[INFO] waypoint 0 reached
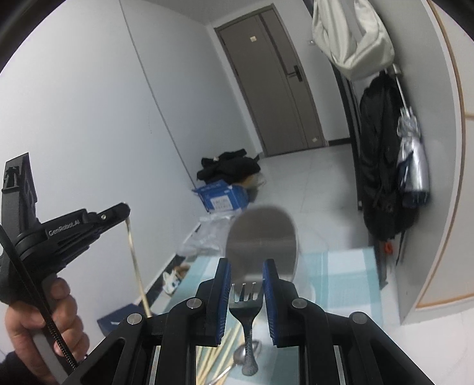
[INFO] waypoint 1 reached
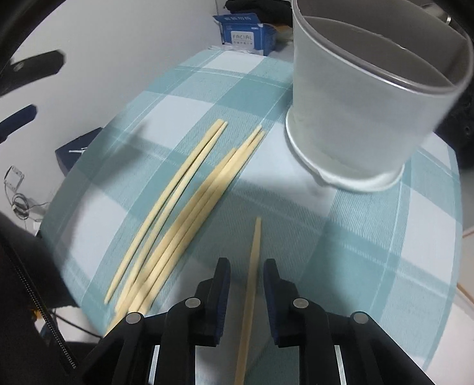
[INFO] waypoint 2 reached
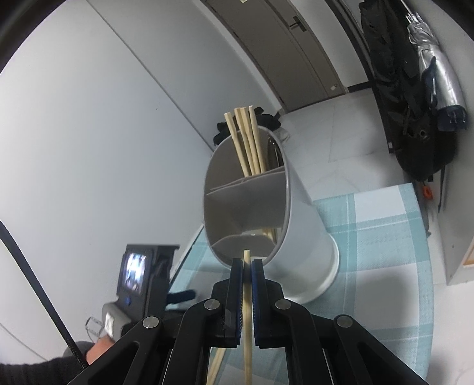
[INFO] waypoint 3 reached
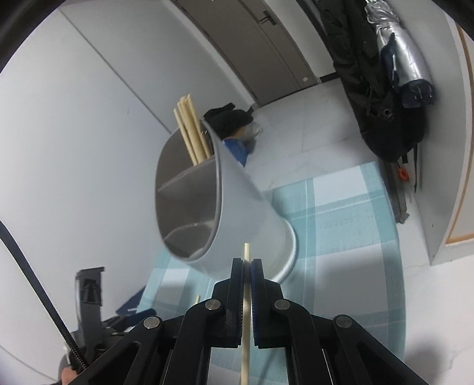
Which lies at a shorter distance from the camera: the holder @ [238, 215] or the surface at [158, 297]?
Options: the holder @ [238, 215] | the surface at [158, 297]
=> the holder @ [238, 215]
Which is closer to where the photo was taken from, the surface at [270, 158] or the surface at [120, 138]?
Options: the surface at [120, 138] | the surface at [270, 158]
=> the surface at [120, 138]
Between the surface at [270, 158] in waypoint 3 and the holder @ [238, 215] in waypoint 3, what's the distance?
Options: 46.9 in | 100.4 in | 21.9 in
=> 46.9 in
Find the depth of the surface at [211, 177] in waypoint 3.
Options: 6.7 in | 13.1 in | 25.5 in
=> 6.7 in
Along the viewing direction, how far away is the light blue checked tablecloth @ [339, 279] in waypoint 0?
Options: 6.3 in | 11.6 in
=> 11.6 in
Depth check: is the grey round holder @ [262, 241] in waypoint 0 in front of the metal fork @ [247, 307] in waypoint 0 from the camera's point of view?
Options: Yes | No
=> No
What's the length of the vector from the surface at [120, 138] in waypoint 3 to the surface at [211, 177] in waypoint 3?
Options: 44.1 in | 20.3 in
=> 44.1 in
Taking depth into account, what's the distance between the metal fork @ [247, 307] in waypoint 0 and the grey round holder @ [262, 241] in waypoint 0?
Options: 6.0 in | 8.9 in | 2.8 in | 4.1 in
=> 6.0 in
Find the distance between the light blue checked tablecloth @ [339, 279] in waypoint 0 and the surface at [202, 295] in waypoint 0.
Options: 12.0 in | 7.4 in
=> 12.0 in
